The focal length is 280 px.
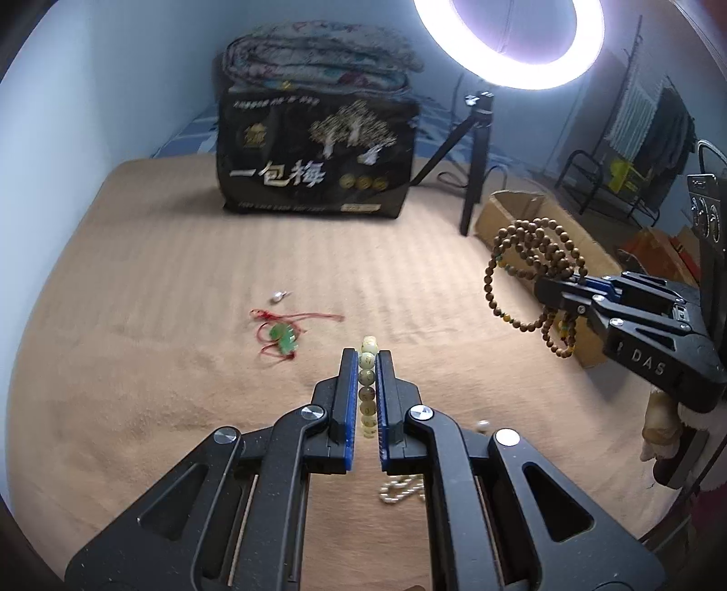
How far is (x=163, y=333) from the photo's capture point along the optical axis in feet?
0.654

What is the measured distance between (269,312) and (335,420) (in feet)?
0.578

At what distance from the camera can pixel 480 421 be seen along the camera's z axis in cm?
19.7

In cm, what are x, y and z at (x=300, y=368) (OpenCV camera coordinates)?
(-5.0, 6.4, 20.9)

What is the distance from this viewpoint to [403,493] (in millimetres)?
156

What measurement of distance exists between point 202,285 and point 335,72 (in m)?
0.956

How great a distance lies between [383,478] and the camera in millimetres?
162

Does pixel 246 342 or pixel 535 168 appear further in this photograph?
pixel 535 168

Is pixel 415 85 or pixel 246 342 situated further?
pixel 415 85

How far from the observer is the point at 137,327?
0.636 ft

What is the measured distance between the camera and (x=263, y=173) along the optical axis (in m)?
0.292

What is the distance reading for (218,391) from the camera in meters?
0.182

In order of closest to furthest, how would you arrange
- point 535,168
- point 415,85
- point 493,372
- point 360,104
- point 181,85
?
point 493,372
point 360,104
point 181,85
point 415,85
point 535,168

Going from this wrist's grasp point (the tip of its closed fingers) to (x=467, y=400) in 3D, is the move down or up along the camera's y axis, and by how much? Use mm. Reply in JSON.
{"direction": "down", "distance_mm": 60}

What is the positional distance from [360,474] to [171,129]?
2.725ft

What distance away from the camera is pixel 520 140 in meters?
1.564

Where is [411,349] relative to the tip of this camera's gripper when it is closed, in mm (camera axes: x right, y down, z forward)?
(41, 19, 106)

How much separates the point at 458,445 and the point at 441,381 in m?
0.165

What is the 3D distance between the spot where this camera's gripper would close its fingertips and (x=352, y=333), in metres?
0.108

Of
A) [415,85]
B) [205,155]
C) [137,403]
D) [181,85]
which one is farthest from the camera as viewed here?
[415,85]

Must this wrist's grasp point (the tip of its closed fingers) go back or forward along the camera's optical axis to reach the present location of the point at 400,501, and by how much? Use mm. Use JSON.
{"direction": "forward", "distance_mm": 22}

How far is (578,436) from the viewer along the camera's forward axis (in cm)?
19.1

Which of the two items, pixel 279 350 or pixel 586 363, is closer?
pixel 279 350

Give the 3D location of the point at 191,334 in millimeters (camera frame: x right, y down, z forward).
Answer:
(-149, 41, 206)

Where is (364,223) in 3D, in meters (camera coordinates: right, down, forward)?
(0.000, -0.079, 0.343)

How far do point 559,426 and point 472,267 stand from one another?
21.0 centimetres

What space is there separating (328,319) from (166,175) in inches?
15.02
